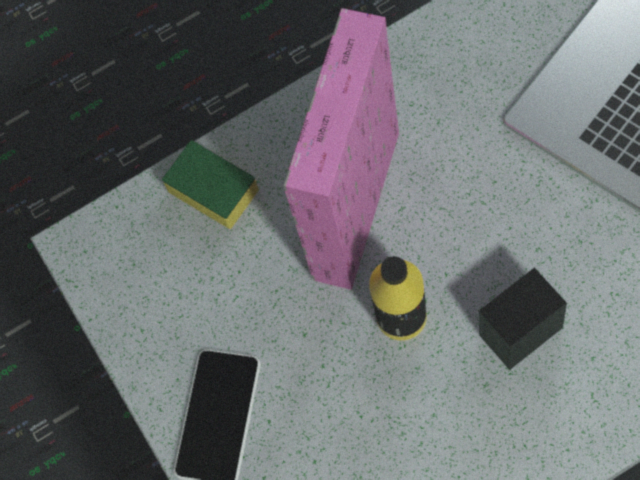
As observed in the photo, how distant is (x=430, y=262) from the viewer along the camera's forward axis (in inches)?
71.25

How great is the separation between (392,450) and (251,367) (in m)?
0.20

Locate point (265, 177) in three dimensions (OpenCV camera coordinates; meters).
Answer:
(-0.070, -0.080, 1.875)

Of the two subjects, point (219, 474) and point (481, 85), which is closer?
point (219, 474)

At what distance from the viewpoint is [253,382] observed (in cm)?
176.8

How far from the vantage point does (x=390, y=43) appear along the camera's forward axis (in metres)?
1.93

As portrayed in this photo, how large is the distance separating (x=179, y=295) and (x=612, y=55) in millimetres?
629

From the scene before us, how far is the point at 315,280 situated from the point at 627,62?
487mm

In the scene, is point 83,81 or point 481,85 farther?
point 83,81

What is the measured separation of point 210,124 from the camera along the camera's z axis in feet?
8.61

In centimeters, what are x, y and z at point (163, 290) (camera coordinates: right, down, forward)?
(-19.5, 6.3, 183.3)

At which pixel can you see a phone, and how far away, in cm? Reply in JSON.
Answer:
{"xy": [217, 416], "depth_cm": 175.7}

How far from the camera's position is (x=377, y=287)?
1.67 meters

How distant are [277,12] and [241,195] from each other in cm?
94.1

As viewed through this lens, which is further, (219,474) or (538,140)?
(538,140)

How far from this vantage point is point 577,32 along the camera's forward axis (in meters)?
1.89

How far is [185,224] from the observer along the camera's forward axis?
186.3 centimetres

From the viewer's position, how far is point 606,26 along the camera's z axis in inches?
74.42
